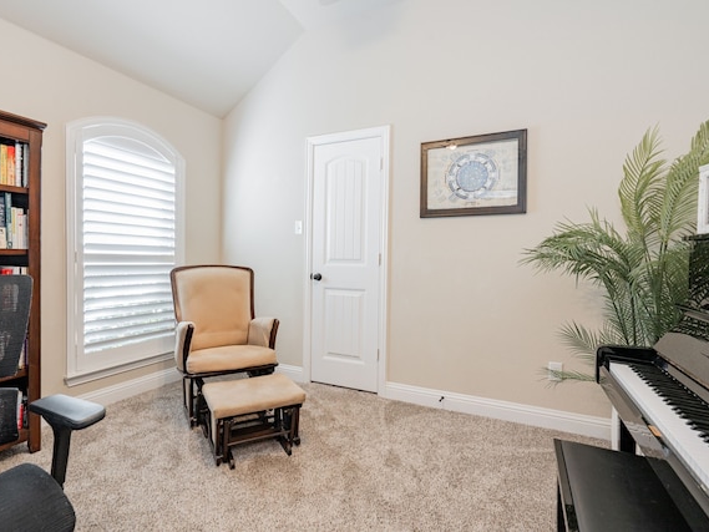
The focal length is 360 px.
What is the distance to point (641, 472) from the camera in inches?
43.0

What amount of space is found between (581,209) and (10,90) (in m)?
3.51

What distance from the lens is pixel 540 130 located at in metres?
2.38

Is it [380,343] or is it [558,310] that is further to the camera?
[380,343]

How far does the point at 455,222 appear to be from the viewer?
103 inches

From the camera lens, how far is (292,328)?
3.23 metres

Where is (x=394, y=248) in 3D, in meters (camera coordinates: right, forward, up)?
(0.30, 2.82, 0.13)

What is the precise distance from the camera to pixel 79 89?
2391mm

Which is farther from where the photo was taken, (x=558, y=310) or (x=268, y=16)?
(x=268, y=16)

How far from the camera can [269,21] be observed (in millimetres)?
2825

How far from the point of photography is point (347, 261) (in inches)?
119

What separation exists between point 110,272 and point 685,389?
3186 millimetres

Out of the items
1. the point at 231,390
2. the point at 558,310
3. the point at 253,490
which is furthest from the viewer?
the point at 558,310

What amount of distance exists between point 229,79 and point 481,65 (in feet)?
6.85

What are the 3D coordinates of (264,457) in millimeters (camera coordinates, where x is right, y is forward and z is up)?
(-487, 1927, -1034)

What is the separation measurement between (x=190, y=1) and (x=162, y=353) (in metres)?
2.65

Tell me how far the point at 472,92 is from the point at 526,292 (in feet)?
4.65

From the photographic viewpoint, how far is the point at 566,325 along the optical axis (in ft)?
7.71

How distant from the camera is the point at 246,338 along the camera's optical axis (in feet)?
9.13

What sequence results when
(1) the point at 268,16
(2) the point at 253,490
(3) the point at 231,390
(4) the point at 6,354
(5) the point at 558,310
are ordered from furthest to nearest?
(1) the point at 268,16 → (5) the point at 558,310 → (3) the point at 231,390 → (2) the point at 253,490 → (4) the point at 6,354

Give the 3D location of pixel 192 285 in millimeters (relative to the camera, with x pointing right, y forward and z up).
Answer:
(-1217, 2659, -151)

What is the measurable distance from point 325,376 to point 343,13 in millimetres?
2988
